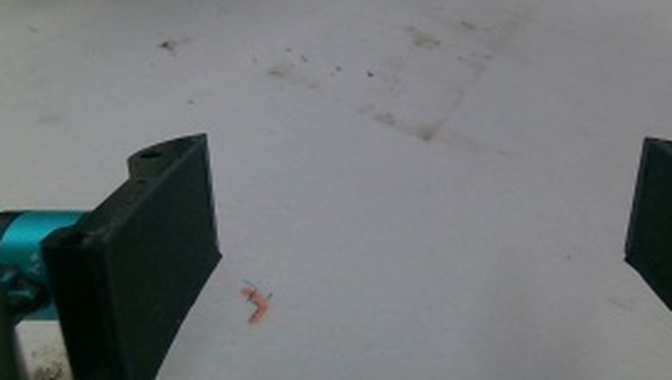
What's the distance to pixel (559, 363) from the camera position (millimetres)? Roughly is fine.
137 mm
What distance is pixel (302, 75) from the camera at (millimetres)? Roughly is fine.
225 mm
camera to pixel (100, 302) longer than camera to pixel (134, 149)?
no
Estimate the true distance between pixel (100, 302) and pixel (559, 363). Report lengths in millimetres. Roughly is fine.
115 mm
